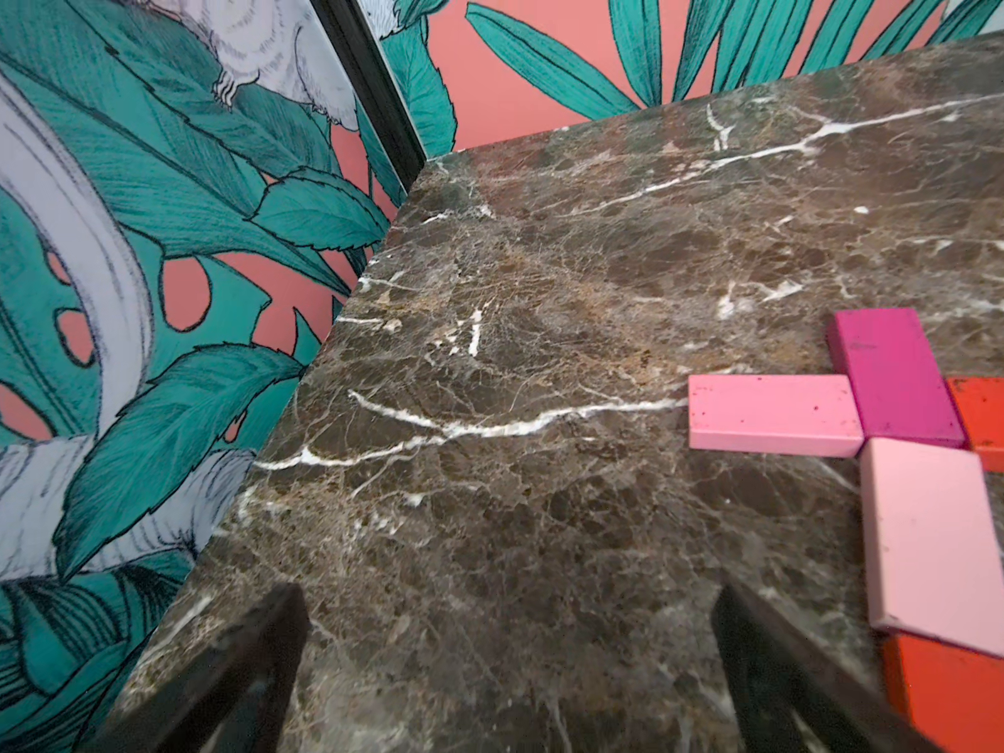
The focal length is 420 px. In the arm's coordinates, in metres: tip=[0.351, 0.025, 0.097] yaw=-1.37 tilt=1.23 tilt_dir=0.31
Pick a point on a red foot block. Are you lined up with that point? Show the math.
Red foot block: at (971, 699)
Going straight down, the gripper lands at: (573, 670)
Error right in the image ≈ 0.112 m
Error up in the image ≈ -0.013 m
Image right, in the arm's axes = (cos(yaw), sin(yaw)) = (cos(-1.37), sin(-1.37)) = (0.199, -0.980)
Image up, in the arm's axes = (-sin(yaw), cos(yaw)) = (0.980, 0.199)
Move = error right × image right + error up × image up = 0.112 × (0.199, -0.980) + (-0.013) × (0.980, 0.199) = (0.010, -0.112) m
Target = tip + move = (0.351, 0.025) + (0.010, -0.112) = (0.361, -0.087) m
Distance to move = √(0.010² + (-0.112)²) = 0.112 m
Lined up (within 0.02 m)? 0.112 ≥ 0.02, so no
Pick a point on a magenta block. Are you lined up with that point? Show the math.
Magenta block: at (883, 356)
Going straight down, the gripper lands at: (573, 670)
Error right in the image ≈ 0.143 m
Error up in the image ≈ 0.093 m
Image right, in the arm's axes = (cos(yaw), sin(yaw)) = (cos(-1.37), sin(-1.37)) = (0.199, -0.980)
Image up, in the arm's axes = (-sin(yaw), cos(yaw)) = (0.980, 0.199)
Move = error right × image right + error up × image up = 0.143 × (0.199, -0.980) + 0.093 × (0.980, 0.199) = (0.120, -0.122) m
Target = tip + move = (0.351, 0.025) + (0.120, -0.122) = (0.471, -0.097) m
Distance to move = √(0.120² + (-0.122)²) = 0.171 m
Lined up (within 0.02 m)? 0.171 ≥ 0.02, so no
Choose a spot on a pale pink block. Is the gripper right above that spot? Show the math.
Pale pink block: at (934, 568)
Going straight down, the gripper lands at: (573, 670)
Error right in the image ≈ 0.119 m
Error up in the image ≈ 0.019 m
Image right, in the arm's axes = (cos(yaw), sin(yaw)) = (cos(-1.37), sin(-1.37)) = (0.199, -0.980)
Image up, in the arm's axes = (-sin(yaw), cos(yaw)) = (0.980, 0.199)
Move = error right × image right + error up × image up = 0.119 × (0.199, -0.980) + 0.019 × (0.980, 0.199) = (0.042, -0.113) m
Target = tip + move = (0.351, 0.025) + (0.042, -0.113) = (0.393, -0.088) m
Distance to move = √(0.042² + (-0.113)²) = 0.121 m
Lined up (within 0.02 m)? 0.121 ≥ 0.02, so no
